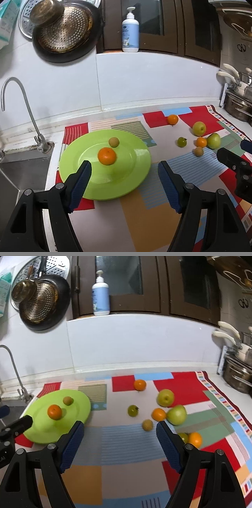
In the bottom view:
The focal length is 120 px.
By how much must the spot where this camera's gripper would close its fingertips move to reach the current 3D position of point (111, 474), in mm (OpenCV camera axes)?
(-19, 120, 39)

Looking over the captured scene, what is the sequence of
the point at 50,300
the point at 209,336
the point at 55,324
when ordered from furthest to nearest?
1. the point at 209,336
2. the point at 55,324
3. the point at 50,300

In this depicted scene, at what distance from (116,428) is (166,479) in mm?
162

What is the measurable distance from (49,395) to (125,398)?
10.46 inches

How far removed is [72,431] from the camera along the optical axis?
3.47 inches

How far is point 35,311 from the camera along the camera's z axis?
0.887 ft

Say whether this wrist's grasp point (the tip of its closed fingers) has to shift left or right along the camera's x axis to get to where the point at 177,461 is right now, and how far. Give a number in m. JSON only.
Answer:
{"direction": "right", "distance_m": 0.041}

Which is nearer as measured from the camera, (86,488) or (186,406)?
(86,488)

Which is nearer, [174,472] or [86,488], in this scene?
[86,488]

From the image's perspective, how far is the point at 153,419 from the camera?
0.287m

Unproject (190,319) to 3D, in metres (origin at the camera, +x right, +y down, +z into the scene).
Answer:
(0.314, -0.308, 0.460)

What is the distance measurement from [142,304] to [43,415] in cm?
54.7

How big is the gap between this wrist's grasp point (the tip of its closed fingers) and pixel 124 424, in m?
0.161

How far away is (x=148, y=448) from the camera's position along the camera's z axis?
0.214 m

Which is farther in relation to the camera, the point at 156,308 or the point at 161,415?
the point at 156,308

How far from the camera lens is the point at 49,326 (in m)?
0.339

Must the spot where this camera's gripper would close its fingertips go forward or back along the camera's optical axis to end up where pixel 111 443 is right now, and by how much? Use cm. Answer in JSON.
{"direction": "forward", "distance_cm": 10.2}

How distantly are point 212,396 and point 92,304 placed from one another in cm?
58.2

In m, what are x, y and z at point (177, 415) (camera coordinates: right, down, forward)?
(0.119, 0.076, 0.248)

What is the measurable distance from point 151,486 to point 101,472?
9.4 centimetres

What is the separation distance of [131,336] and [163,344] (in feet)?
0.443

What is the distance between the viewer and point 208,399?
34.4cm

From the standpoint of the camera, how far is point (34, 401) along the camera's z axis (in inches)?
12.84

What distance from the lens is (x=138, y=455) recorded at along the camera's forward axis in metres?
0.202

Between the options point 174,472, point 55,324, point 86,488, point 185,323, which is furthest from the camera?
point 185,323

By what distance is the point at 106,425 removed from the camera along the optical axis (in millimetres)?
273

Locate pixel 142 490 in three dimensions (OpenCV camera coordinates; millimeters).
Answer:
(30, 180, 136)
